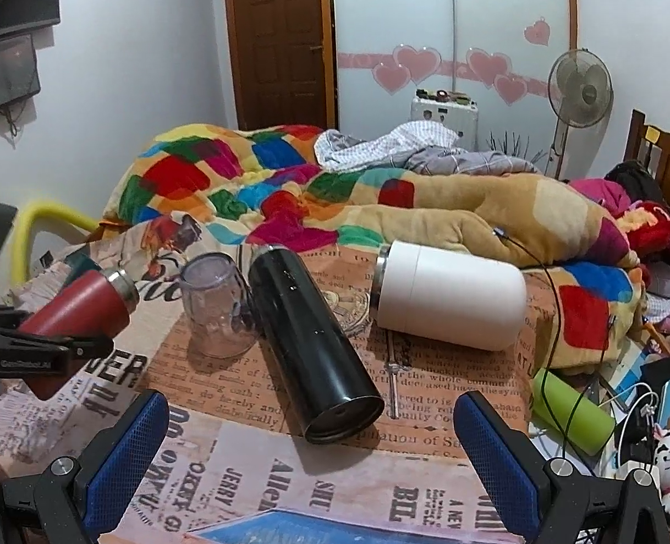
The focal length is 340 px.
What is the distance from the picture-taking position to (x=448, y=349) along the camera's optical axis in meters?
0.31

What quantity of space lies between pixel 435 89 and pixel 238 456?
6.897 ft

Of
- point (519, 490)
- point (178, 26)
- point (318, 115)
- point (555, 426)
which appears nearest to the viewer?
point (519, 490)

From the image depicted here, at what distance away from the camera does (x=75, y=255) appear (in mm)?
669

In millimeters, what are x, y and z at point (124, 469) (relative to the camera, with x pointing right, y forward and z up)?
(-56, 67, -53)

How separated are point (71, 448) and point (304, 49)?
282.1cm

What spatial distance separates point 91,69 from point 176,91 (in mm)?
807

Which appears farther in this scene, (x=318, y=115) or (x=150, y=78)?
(x=318, y=115)

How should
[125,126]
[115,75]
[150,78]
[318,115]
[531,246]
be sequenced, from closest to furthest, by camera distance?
[531,246], [115,75], [125,126], [150,78], [318,115]

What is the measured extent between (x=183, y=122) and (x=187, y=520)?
8.023 ft

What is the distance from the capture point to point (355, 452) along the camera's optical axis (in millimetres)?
237

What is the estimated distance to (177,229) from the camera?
1.877 feet

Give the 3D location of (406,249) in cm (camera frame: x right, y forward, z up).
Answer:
(6.4, 30.0, 2.1)

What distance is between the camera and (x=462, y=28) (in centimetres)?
152.7

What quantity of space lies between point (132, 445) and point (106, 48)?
199.5 centimetres

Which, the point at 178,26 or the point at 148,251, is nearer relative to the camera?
the point at 148,251

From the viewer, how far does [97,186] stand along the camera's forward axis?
1.36m

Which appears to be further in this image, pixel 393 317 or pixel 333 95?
pixel 333 95

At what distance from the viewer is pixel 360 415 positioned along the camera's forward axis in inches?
9.15

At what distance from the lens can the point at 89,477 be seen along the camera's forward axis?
5.5cm

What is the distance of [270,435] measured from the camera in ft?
0.82

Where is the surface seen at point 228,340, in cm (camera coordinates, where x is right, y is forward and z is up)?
(-10.0, 30.6, -6.4)

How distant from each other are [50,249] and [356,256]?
139.4 cm
